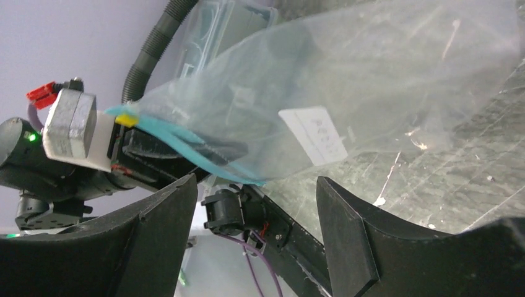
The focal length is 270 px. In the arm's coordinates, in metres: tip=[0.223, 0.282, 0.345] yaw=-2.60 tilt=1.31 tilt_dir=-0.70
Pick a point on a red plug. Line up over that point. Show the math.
Red plug: pixel (43, 96)
Where the gripper would land: (459, 206)
Offset right in the picture ≈ -0.141 m
Offset up in the picture ≈ 0.074 m
Picture right, in the arm's axes = (cos(yaw), sin(yaw)) = (cos(-2.60), sin(-2.60)) = (-0.857, -0.516)
Picture up, in the arm's axes = (-sin(yaw), cos(yaw)) = (0.516, -0.857)
Move = offset right × picture right + offset up × picture up = -0.141 × (-0.857, -0.516) + 0.074 × (0.516, -0.857) = (0.159, 0.009) m
New position = tip + move = (0.223, 0.282) + (0.159, 0.009) = (0.382, 0.291) m
Length of the move = √(0.159² + 0.009²) = 0.159 m
Lined up already (within 0.02 m)? 0.159 ≥ 0.02, so no
